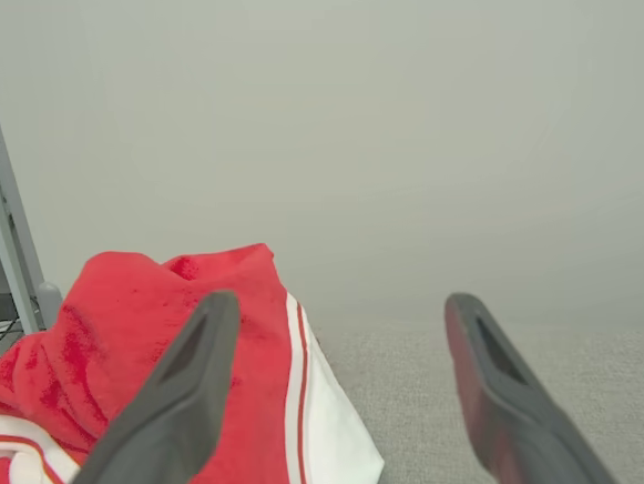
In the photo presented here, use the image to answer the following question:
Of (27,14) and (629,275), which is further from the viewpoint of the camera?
(27,14)

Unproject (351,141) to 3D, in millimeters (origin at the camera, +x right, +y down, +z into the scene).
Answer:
(40, -127, 699)

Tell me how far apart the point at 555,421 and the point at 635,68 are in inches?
25.23

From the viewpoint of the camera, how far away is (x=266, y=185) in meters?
0.751

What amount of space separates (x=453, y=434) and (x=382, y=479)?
0.173 feet

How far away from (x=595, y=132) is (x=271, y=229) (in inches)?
17.06

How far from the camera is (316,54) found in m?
0.673

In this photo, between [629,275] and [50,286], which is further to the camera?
[50,286]

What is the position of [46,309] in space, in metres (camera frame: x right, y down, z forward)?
(-0.457, 0.113, 0.924)

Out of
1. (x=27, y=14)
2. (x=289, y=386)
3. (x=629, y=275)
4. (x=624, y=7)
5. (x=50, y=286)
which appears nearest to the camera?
(x=289, y=386)

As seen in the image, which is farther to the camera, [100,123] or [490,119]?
[100,123]

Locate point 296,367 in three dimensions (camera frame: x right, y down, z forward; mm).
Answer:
(-13, 67, 286)

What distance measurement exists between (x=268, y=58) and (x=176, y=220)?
0.888 ft

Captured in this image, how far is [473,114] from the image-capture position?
64.8cm

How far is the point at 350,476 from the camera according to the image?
0.260 metres

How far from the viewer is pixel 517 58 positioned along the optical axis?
61.5 centimetres

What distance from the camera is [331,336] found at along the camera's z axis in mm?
441

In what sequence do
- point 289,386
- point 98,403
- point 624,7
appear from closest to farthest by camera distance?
point 98,403 < point 289,386 < point 624,7

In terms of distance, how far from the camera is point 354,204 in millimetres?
728

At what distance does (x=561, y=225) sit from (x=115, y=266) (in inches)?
22.05

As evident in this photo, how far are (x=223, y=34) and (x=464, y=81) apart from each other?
0.302 meters

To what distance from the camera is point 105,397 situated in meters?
0.244

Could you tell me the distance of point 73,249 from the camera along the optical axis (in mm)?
876
